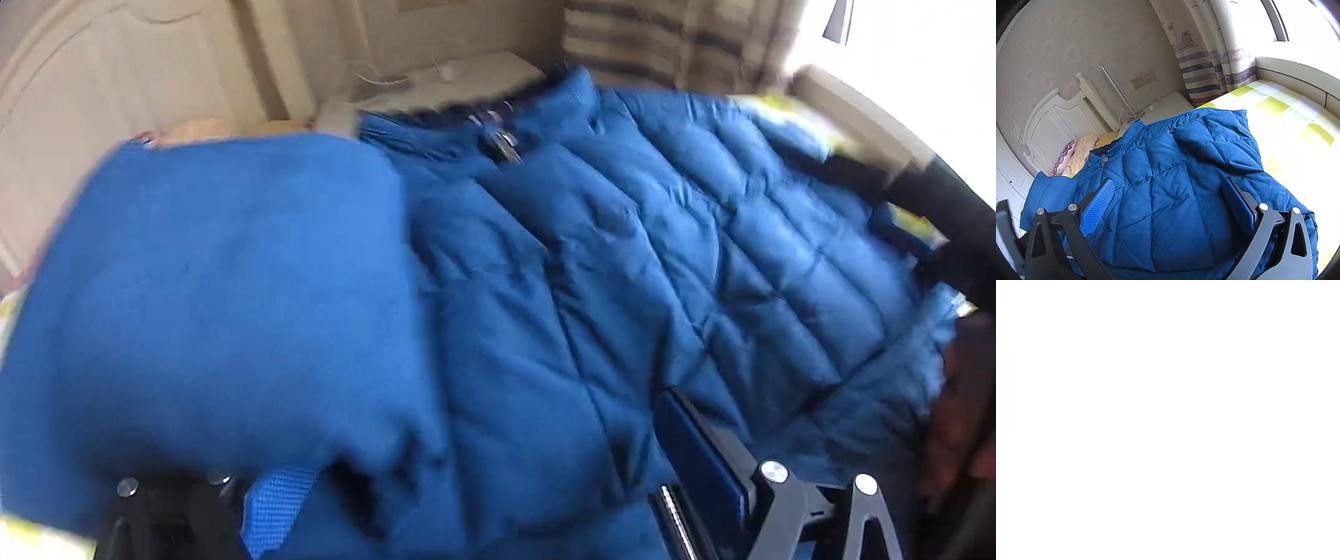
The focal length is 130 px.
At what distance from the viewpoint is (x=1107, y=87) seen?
0.869 meters

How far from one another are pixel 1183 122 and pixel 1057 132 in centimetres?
130.6

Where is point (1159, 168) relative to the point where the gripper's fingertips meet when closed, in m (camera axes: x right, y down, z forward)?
(-0.014, 0.000, 0.047)

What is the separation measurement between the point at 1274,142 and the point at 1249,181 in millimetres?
80

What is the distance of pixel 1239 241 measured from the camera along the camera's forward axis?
0.070 metres

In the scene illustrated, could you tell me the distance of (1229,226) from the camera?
8.5cm

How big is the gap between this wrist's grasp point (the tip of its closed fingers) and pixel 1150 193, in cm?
4.6

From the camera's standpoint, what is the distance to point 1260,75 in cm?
27.2

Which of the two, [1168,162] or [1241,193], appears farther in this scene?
[1168,162]

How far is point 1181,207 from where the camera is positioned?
0.403ft

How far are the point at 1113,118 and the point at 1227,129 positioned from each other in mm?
987

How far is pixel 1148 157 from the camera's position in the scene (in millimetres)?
197

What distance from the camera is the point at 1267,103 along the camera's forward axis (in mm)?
192

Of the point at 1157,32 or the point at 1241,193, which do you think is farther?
the point at 1157,32

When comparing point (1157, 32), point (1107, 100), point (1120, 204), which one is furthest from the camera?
point (1107, 100)

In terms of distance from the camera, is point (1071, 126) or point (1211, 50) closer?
point (1211, 50)

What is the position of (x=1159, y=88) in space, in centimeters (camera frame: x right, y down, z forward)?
(-7.0, -41.0, 95.0)

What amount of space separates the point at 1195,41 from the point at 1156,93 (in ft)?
1.753

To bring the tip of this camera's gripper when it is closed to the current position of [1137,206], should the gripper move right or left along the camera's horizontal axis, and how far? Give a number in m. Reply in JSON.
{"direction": "left", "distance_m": 0.041}

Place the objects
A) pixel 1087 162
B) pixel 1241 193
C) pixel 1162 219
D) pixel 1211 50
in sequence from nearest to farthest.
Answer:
pixel 1241 193 → pixel 1162 219 → pixel 1087 162 → pixel 1211 50

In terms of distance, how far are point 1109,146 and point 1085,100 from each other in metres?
0.785

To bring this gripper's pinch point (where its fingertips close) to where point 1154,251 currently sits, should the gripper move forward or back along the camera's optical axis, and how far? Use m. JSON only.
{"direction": "back", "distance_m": 0.037}

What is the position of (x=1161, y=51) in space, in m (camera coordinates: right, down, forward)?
(-0.059, -0.659, 0.800)

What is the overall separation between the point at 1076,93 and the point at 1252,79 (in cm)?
115.2

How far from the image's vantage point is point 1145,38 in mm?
725

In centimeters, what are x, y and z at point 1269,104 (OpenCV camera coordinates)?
(18.8, -6.9, 18.6)

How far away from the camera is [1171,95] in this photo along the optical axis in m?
0.942
